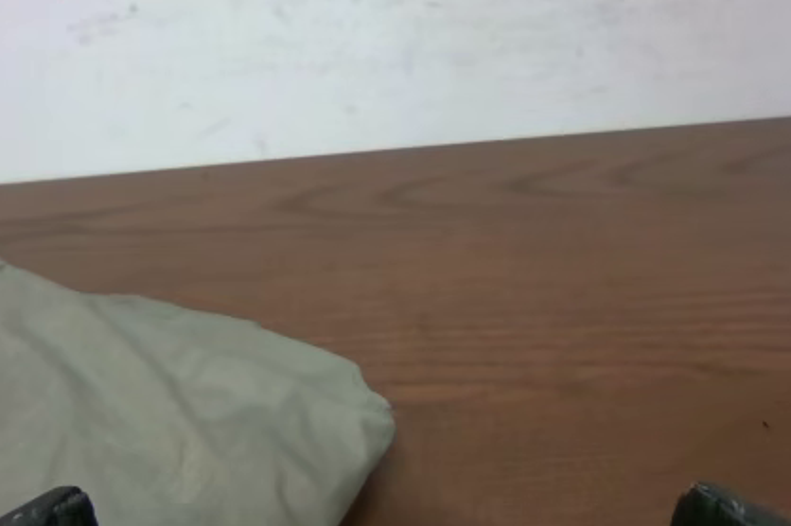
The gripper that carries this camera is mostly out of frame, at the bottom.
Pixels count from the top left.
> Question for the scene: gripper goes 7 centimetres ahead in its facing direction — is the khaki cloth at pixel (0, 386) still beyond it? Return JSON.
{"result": true}
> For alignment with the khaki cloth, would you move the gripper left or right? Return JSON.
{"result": "left"}
